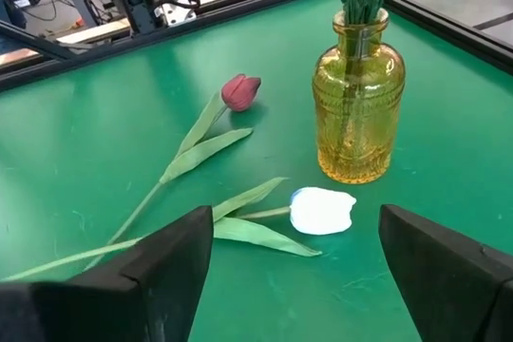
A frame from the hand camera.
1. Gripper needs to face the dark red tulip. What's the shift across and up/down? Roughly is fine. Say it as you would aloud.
Three centimetres to the left, then two centimetres up
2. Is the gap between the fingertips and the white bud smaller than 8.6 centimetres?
No
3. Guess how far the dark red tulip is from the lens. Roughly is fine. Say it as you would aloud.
Thirty-three centimetres
